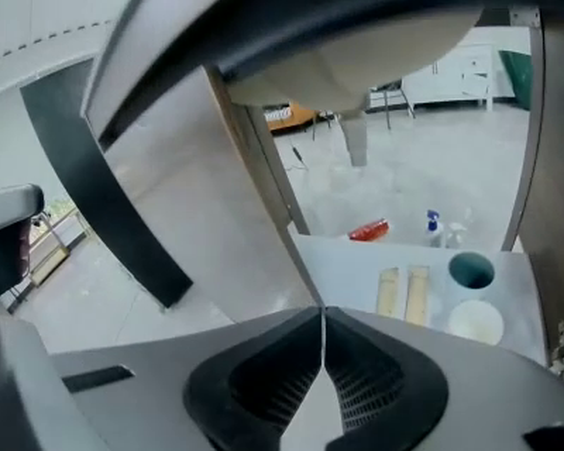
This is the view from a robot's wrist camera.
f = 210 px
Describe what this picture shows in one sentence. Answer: A wrist or gripper camera looks past dark gripper fingers at a light surface holding a teal cup, a pale round item, two light-coloured strips, a red item and a bottle with a blue top, with a pale floor and white furniture beyond.
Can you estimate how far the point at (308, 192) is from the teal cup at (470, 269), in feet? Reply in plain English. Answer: The distance of the teal cup at (470, 269) from the point at (308, 192) is about 4.0 ft.
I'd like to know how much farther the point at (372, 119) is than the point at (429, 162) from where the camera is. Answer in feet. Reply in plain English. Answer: Seen from the camera, the point at (372, 119) lies further off than the point at (429, 162) by about 3.8 ft.
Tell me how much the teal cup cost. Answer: Can't tell from the photo.
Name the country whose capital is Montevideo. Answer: Montevideo is the capital of Uruguay.
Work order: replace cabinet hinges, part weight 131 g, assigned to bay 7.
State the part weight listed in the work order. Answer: The part weight listed is 131 g.
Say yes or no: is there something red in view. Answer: Yes, there is.
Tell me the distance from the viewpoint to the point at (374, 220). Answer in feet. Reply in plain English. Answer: In this image, the depth of the point at (374, 220) is roughly 3.2 ft.
